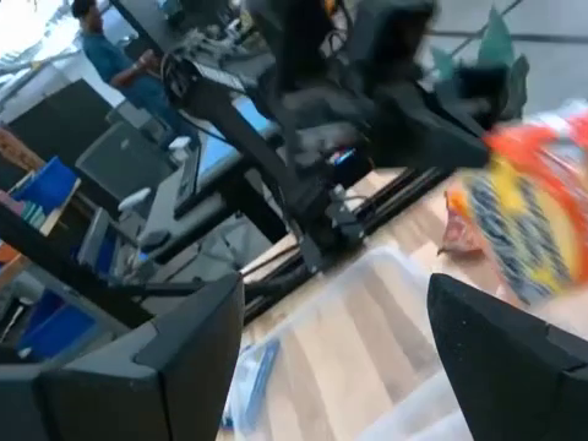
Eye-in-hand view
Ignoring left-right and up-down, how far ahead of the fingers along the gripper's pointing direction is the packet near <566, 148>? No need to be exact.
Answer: 12 cm
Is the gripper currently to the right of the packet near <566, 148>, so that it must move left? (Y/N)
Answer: N
